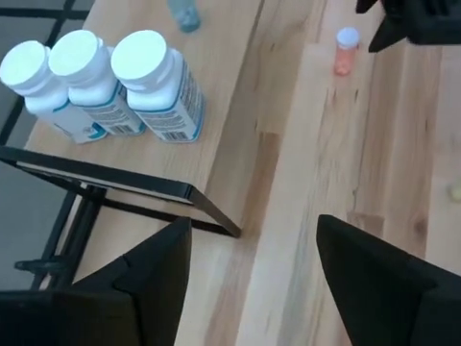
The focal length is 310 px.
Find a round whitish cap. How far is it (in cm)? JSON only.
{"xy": [24, 72], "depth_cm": 21.8}
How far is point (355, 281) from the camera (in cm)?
7.9
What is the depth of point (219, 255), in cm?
37.5
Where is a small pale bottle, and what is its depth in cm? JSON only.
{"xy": [349, 37], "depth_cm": 36.3}
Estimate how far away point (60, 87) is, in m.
0.231
